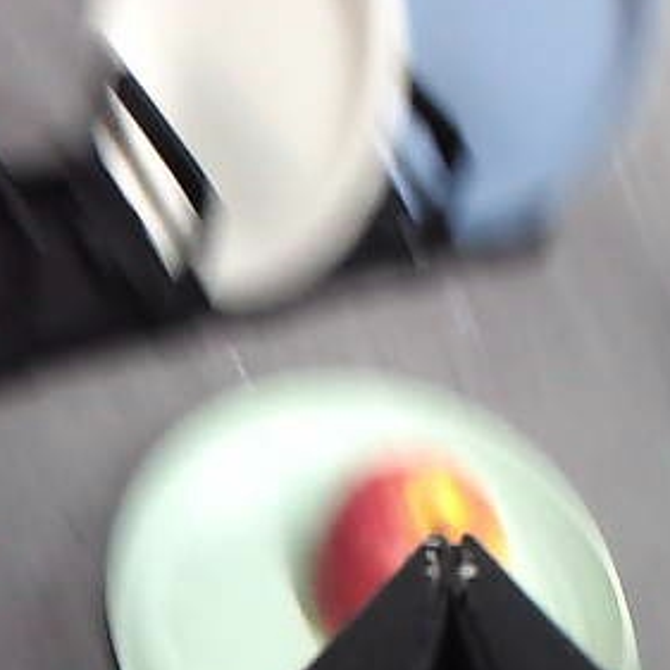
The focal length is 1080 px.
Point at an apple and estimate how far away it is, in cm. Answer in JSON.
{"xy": [408, 501], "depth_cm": 38.9}
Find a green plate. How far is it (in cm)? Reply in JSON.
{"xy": [227, 506], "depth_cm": 44.0}
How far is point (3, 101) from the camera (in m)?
0.58
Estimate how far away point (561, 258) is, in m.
0.62
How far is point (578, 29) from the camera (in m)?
0.55
